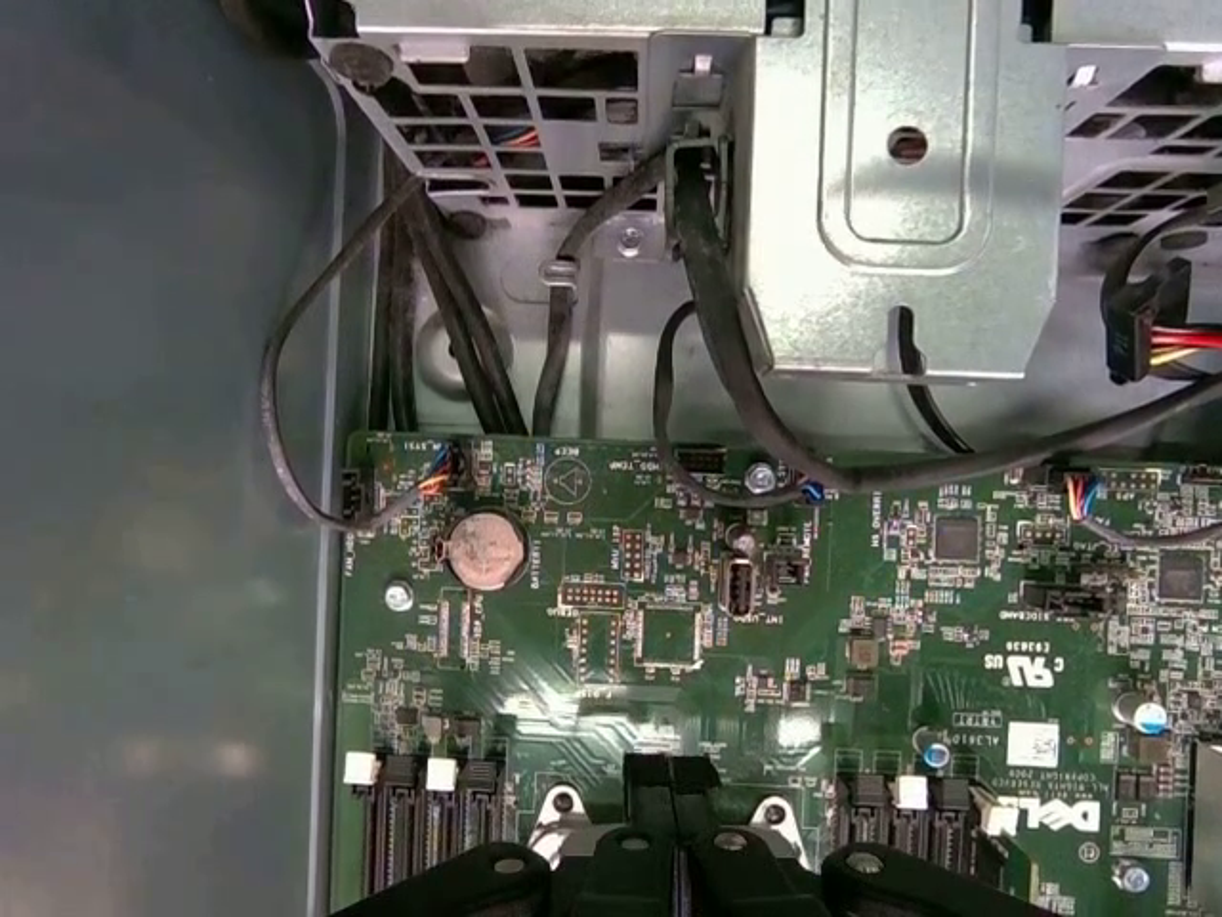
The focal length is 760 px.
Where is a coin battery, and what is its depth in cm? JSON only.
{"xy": [484, 551], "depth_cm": 19.5}
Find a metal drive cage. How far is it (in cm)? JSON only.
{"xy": [900, 191], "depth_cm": 11.6}
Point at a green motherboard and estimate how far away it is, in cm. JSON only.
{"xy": [764, 650], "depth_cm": 19.9}
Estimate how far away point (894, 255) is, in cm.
11.6
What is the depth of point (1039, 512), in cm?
19.6
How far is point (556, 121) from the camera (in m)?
0.153
